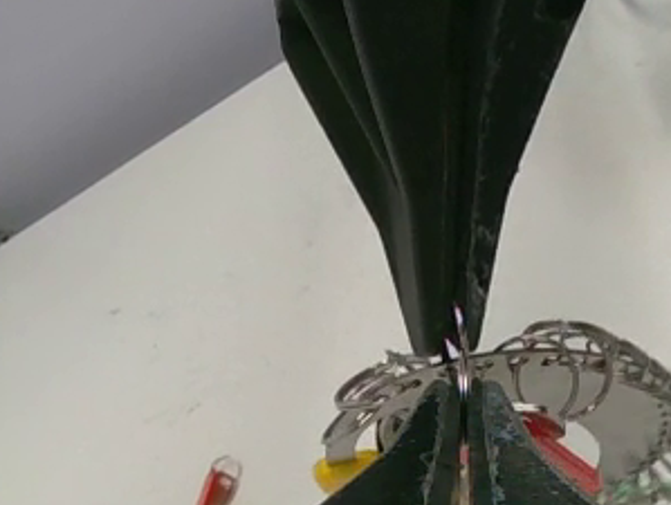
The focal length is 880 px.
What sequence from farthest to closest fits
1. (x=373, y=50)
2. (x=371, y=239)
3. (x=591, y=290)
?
(x=371, y=239) → (x=591, y=290) → (x=373, y=50)

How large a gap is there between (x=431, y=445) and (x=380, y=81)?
0.209 feet

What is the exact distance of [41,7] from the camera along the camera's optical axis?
784 mm

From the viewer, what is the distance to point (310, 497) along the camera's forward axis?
53.6cm

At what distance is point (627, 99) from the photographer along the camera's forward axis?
1.736 feet

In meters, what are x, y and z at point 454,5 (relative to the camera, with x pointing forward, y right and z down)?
(0.138, 0.019, -0.039)

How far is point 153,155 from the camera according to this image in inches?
32.67

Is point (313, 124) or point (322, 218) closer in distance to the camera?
point (322, 218)

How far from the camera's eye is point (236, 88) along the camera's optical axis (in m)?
0.860

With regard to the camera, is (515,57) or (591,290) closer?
(515,57)

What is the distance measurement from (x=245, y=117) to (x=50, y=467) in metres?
0.320

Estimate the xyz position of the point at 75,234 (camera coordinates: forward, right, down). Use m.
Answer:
(0.845, -0.233, -0.015)

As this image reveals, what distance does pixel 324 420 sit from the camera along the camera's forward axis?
558mm

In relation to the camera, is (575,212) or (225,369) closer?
(575,212)

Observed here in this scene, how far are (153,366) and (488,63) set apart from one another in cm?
57.8

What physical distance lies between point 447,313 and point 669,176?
36.0 centimetres

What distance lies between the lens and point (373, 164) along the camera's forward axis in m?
0.183

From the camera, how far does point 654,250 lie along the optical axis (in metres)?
0.469

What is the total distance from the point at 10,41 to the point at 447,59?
74.1 cm

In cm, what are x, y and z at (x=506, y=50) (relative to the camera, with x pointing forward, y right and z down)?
(14.3, 2.8, -3.3)

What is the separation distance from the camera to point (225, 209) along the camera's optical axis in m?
0.725

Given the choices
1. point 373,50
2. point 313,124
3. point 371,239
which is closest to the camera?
point 373,50

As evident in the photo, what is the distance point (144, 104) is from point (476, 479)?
2.667 ft
